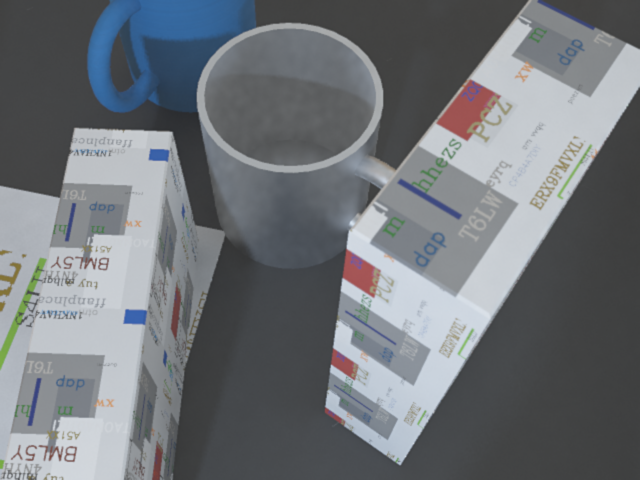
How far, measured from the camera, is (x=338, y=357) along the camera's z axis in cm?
27.0

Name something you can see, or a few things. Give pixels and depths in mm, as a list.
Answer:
- box (469,218): 190 mm

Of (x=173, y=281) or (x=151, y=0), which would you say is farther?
(x=151, y=0)

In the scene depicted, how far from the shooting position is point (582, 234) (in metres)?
0.388

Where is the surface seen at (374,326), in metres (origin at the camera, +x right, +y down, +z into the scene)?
(0.016, 0.026, 0.227)

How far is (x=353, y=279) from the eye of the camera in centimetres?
21.0

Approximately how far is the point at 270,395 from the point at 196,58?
0.167 meters

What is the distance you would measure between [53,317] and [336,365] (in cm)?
10.0

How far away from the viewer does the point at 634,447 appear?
0.339 metres

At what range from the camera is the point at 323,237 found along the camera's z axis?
352 mm

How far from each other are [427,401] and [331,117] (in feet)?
0.568

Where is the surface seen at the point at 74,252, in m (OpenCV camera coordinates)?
(-0.087, 0.004, 0.270)

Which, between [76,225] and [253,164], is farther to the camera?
[253,164]

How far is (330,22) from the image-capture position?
448 mm

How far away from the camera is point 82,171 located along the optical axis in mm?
286

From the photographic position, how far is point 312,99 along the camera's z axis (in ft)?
1.219

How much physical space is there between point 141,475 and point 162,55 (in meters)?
0.206

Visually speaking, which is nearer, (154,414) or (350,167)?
(154,414)
